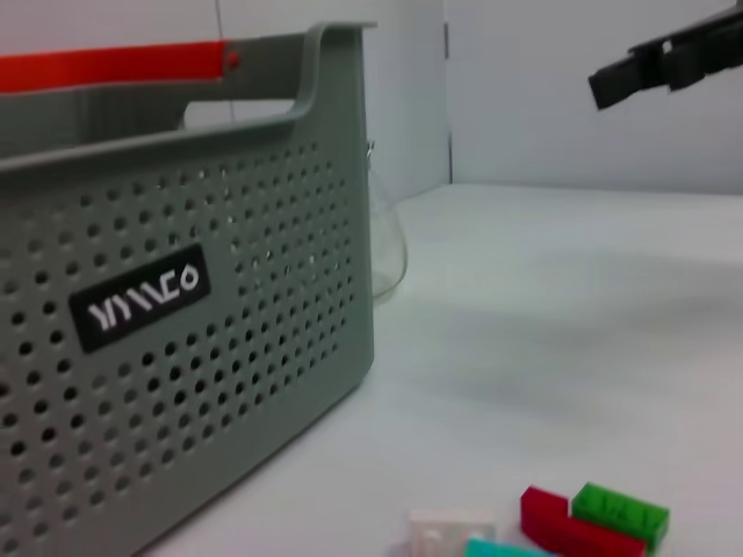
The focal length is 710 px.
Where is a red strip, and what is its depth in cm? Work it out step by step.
Position in the image: (192, 60)
Edges: (110, 49), (113, 82)
Size in pixels = sqrt((113 - 110)^2 + (82 - 49)^2) = 33 px
Real size ≈ 2.2 cm
Distance from the camera = focal length * real size / size in pixels = 710 * 2.2 / 33 = 47.3 cm
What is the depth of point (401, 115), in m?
0.857
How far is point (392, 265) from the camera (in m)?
0.548
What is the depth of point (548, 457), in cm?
32.5
